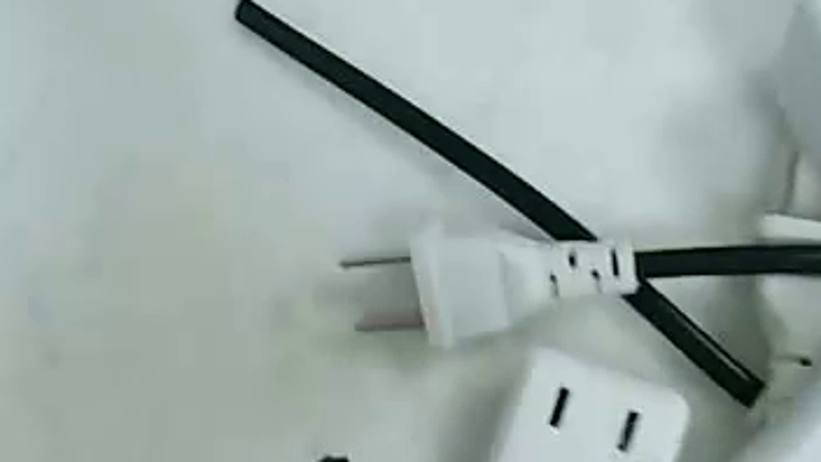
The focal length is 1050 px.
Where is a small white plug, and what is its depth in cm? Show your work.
Pixel: (481, 281)
Edge pixels: (478, 234), (507, 328)
Apparent span = √((507 − 478)² + (328 − 234)²) = 98 px
Actual span ≈ 1.8 cm
Distance = focal length × actual span ÷ apparent span = 1050 × 1.8 ÷ 98 = 19.3 cm
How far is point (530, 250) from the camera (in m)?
0.19
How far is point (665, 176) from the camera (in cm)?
19.8
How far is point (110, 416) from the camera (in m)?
0.21
